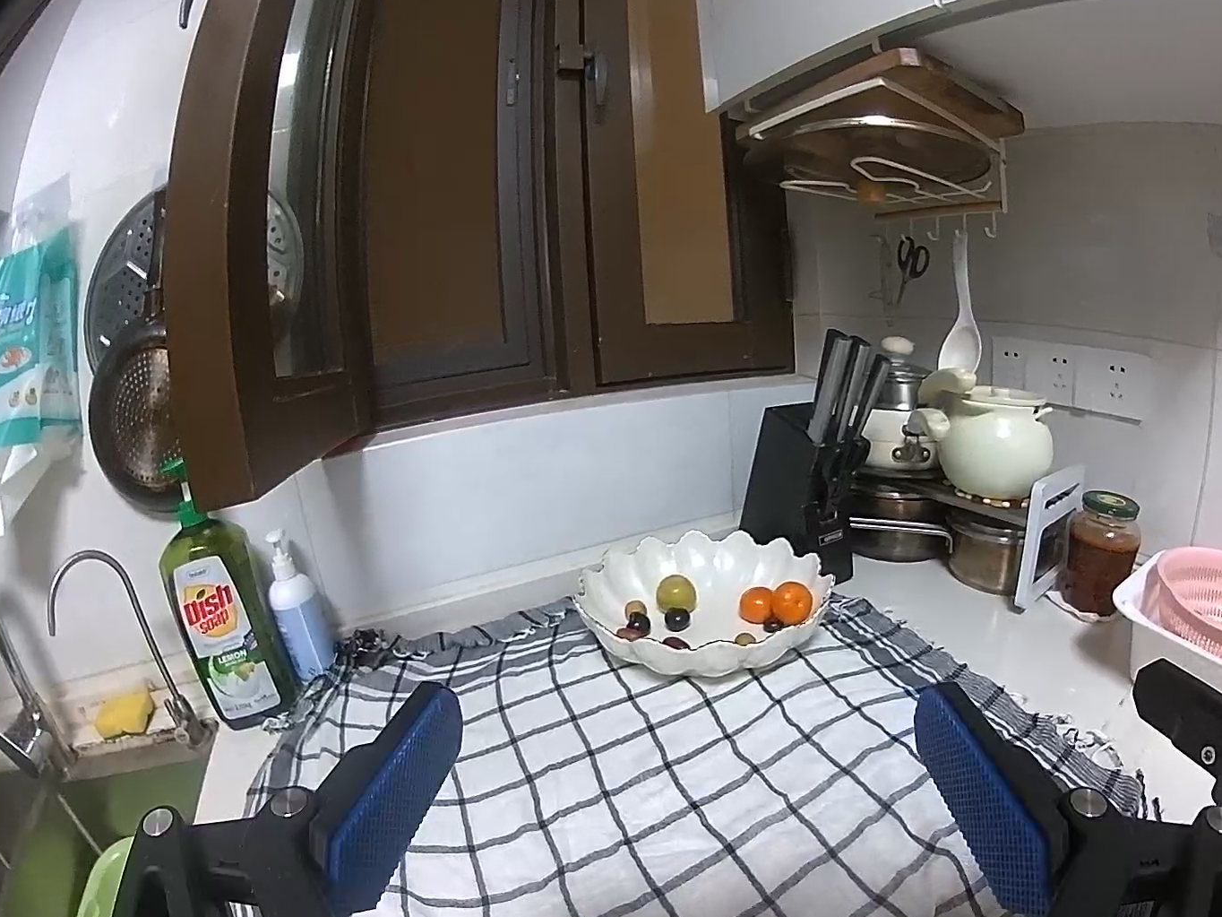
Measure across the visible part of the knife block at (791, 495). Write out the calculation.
Actual size ≈ 18.8 cm
Opposite edges: (782, 405), (797, 553)
Size in pixels = √((797 − 782)² + (553 − 405)²) = 149 px
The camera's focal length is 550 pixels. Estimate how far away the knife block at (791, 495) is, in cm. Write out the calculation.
Distance from the camera = focal length × actual size ÷ size in pixels = 550 × 18.8 ÷ 149 = 69.4 cm
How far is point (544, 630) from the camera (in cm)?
64.5
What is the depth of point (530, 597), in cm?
68.7
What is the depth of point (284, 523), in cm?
51.3
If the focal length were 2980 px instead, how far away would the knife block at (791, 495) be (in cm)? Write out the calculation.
Distance from the camera = focal length × actual size ÷ size in pixels = 2980 × 18.8 ÷ 149 = 376.0 cm
